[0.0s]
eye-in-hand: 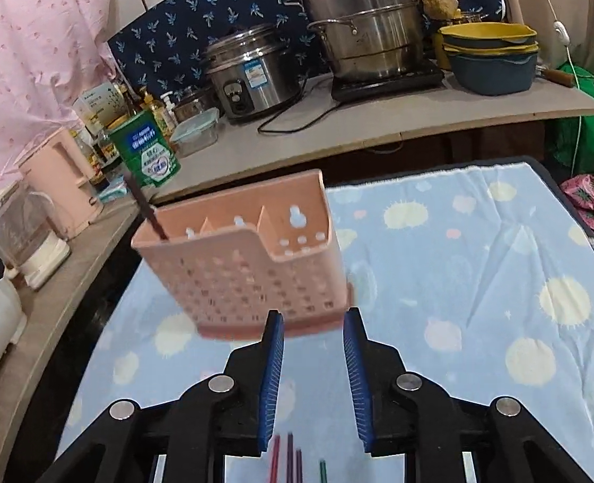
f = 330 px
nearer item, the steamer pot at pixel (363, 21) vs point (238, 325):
point (238, 325)
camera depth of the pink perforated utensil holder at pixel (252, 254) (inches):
10.6
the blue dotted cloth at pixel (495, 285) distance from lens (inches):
11.4
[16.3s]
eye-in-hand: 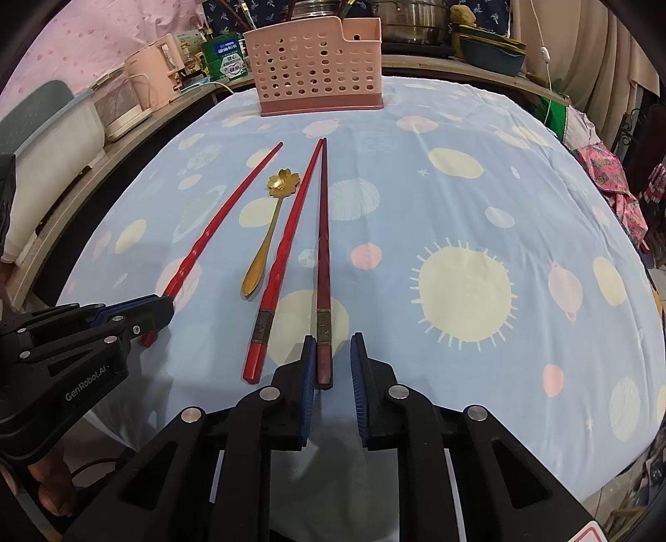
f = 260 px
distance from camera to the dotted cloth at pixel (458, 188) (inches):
7.1
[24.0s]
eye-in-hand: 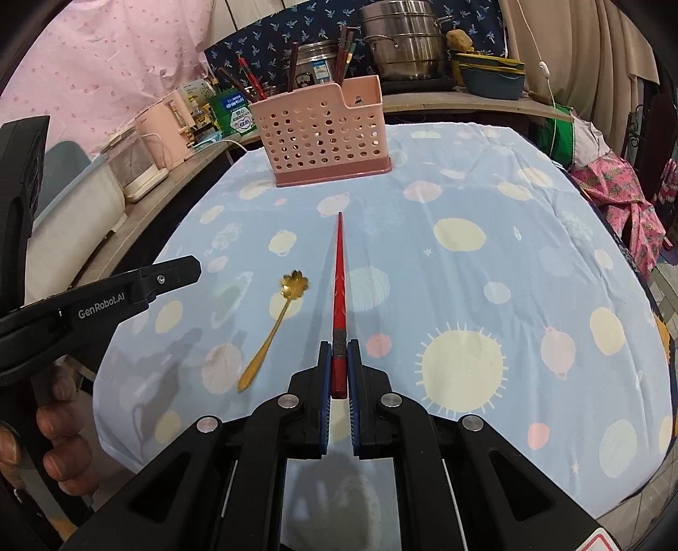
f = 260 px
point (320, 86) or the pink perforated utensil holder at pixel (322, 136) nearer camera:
point (320, 86)
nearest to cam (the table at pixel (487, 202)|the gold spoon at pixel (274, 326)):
gold spoon
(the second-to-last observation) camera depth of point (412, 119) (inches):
10.2
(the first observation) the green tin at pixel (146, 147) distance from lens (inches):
28.1
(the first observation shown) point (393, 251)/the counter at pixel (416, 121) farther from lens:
counter at pixel (416, 121)
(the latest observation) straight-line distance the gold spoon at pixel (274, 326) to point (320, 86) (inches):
11.5
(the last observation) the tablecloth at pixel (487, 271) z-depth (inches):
8.0
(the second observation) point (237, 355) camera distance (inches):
5.0
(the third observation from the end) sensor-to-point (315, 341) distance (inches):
12.5
